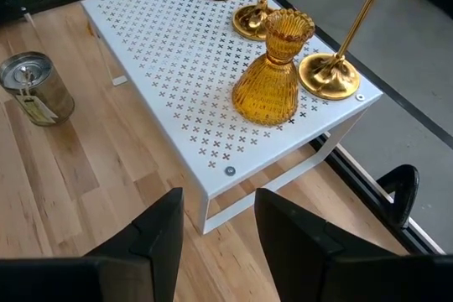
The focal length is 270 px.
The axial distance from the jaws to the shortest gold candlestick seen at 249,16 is 28 cm.
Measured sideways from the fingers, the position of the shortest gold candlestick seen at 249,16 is 5 cm to the right.
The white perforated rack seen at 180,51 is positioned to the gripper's left.
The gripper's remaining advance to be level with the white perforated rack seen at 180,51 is 25 cm.
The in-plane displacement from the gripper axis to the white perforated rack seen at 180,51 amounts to 3 cm to the left and 5 cm up.
